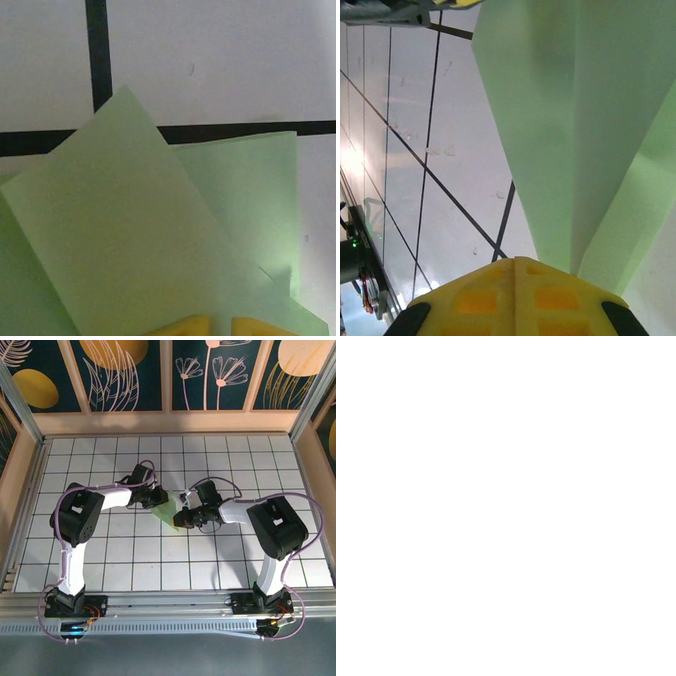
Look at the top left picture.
Aligning the claw with the paper layers @ (126,241) in the gripper's own frame takes 19 millimetres left and 29 millimetres up.
The distance from the camera to the paper layers @ (126,241) is 78 millimetres.
